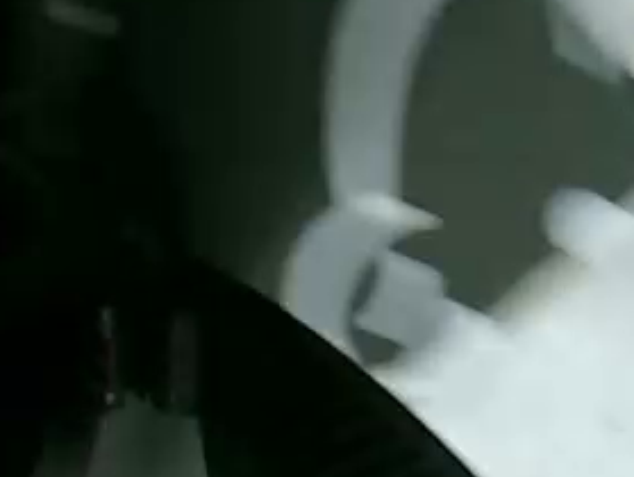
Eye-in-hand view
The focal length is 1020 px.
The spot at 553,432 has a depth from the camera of 189 mm.
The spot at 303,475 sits 96 mm from the camera.
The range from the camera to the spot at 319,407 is 106 mm.
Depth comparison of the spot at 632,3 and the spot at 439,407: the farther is the spot at 439,407.
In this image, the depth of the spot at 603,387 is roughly 185 mm.
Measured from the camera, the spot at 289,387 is 109 mm away.
